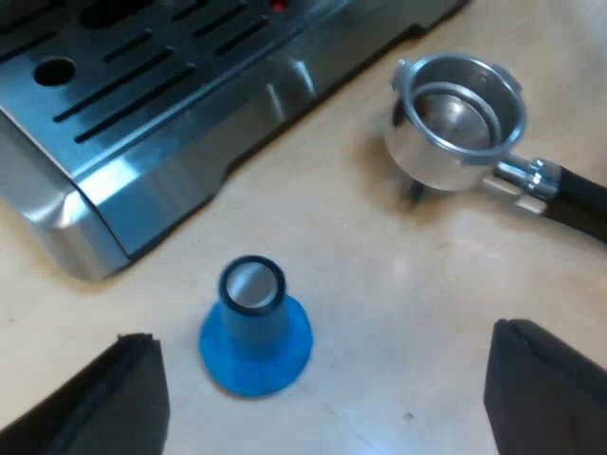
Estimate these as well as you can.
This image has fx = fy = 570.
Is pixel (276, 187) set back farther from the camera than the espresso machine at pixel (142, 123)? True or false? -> True.
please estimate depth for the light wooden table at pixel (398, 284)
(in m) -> 0.286
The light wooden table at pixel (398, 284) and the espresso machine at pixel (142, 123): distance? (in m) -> 0.142
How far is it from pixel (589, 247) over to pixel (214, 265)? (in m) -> 0.195
